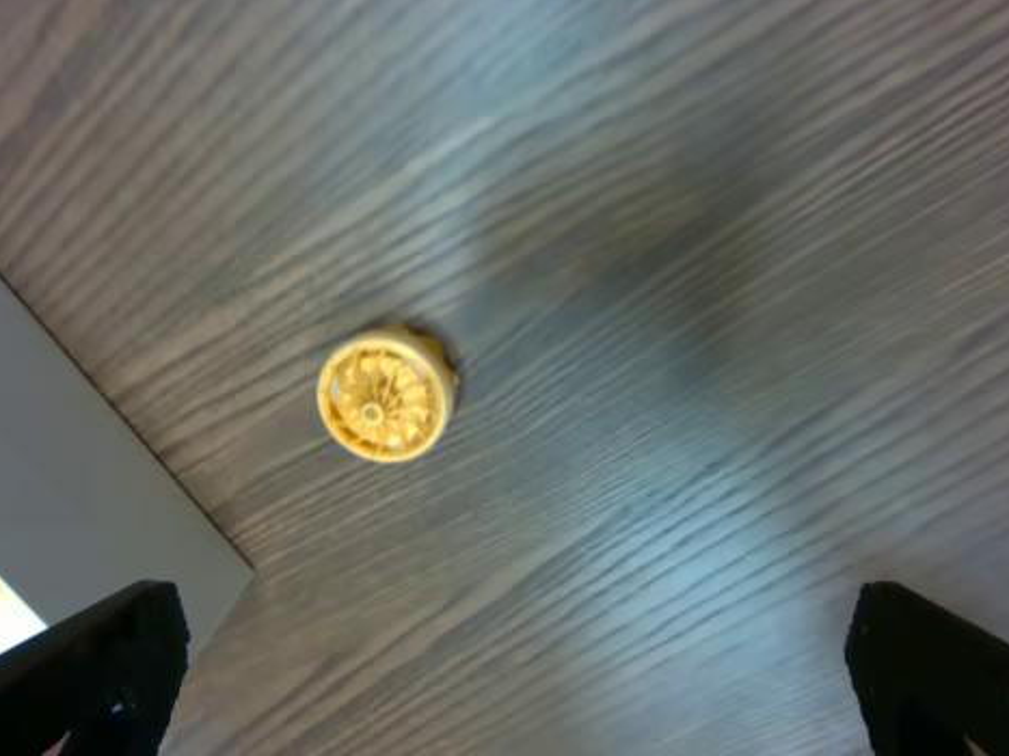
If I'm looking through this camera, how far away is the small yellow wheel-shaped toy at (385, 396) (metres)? 0.265 m
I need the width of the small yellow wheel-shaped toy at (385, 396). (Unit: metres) 0.053 m
